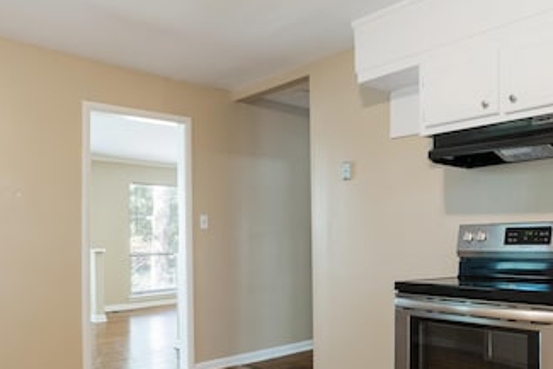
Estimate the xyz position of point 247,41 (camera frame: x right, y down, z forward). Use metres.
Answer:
(-0.19, -0.95, 3.67)

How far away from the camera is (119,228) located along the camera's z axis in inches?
334

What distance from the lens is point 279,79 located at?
434cm

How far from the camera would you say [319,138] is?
3914 mm

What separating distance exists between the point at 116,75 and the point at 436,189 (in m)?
2.62

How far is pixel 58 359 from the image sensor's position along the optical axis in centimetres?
365

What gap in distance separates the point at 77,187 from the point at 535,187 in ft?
10.1

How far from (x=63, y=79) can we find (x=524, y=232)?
3.27 metres

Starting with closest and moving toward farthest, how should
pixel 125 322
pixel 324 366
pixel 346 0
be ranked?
pixel 346 0 < pixel 324 366 < pixel 125 322

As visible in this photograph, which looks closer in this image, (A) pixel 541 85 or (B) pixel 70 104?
(A) pixel 541 85

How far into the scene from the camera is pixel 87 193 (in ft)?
12.8

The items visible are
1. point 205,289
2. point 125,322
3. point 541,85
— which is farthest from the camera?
point 125,322

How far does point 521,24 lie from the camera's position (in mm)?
2420

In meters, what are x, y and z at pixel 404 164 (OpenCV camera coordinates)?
(0.81, -0.12, 3.27)

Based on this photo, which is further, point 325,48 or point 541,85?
point 325,48

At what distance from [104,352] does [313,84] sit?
342cm

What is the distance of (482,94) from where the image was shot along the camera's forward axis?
250 cm

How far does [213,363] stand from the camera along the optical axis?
439 centimetres

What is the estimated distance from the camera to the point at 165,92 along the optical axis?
14.6ft

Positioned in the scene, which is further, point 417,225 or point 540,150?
point 417,225

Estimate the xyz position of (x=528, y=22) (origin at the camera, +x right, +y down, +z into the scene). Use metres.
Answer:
(1.14, -0.72, 2.40)

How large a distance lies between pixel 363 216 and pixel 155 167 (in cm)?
613

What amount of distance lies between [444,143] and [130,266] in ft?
22.9
